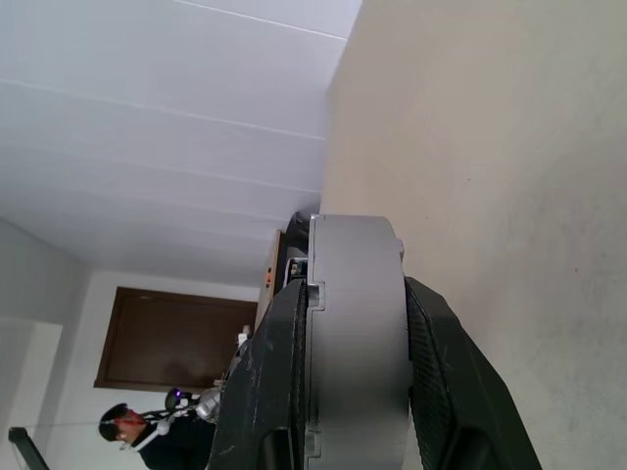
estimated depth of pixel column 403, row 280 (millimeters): 90
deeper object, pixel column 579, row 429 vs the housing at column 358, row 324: pixel column 579, row 429
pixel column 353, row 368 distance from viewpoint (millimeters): 79
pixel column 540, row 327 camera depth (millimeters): 162
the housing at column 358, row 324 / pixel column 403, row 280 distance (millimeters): 16
